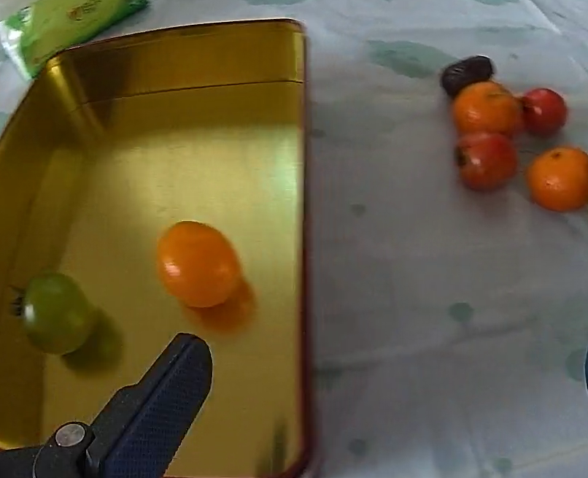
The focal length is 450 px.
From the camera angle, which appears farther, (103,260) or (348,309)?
(103,260)

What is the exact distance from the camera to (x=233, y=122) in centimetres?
26.7

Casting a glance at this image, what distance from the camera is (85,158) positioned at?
26.4cm

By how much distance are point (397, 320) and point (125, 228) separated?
148 mm

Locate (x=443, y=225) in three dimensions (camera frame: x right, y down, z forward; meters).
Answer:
(0.074, -0.007, 0.215)

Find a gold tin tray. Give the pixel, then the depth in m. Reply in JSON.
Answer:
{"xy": [285, 120], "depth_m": 0.264}

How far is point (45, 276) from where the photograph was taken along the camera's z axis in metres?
0.184

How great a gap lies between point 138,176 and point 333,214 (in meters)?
0.117

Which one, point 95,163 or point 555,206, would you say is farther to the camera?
point 95,163

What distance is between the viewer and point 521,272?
7.72 inches

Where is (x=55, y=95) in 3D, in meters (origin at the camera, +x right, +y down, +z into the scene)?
(-0.168, -0.091, 0.264)

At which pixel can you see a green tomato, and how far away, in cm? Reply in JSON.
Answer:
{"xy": [56, 311], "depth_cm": 17.7}

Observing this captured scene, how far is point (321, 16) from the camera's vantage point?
0.330 metres

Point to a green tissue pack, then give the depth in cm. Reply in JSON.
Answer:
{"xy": [70, 3], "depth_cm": 31.0}

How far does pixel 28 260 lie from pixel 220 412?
0.143 metres

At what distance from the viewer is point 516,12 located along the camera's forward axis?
0.325 meters

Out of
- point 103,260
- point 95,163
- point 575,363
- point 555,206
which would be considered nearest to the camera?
point 575,363

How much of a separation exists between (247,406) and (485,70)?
227 millimetres

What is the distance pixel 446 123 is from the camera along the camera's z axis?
25.3 centimetres

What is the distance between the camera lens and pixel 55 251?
229mm
